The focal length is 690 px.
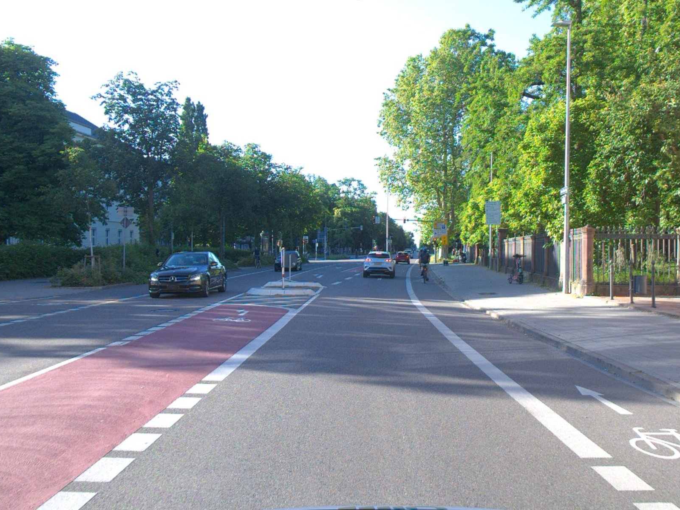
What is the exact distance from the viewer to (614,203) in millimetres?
26521

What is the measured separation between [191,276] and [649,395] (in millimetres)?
16934

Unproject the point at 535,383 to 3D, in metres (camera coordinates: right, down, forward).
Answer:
(2.22, 1.39, 7.75)

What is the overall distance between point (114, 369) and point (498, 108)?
31.2 m

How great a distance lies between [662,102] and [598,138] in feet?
7.80

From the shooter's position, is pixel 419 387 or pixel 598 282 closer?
pixel 419 387

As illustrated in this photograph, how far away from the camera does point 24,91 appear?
41.6m

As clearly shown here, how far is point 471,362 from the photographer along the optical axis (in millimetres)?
9268

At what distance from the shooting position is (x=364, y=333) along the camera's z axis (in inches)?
492

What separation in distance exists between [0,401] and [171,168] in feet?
97.3

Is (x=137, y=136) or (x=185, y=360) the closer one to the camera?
(x=185, y=360)

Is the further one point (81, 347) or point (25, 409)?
point (81, 347)

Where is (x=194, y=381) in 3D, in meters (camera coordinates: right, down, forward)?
(-1.65, 1.37, 7.82)

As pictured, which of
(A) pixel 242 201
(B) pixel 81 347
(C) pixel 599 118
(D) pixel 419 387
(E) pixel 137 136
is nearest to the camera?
(D) pixel 419 387

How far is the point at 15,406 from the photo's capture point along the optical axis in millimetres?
6540

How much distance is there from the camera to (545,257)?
2776cm

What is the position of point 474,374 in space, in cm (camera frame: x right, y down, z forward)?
(165, 139, 836)

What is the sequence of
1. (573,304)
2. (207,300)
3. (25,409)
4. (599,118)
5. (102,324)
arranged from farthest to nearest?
(599,118) > (207,300) > (573,304) > (102,324) > (25,409)

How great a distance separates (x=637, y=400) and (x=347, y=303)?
12.8 metres

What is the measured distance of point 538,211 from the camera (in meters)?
25.5

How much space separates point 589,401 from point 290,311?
10.6 meters

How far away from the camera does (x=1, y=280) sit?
32.5 meters

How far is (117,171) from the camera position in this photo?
34.7 metres
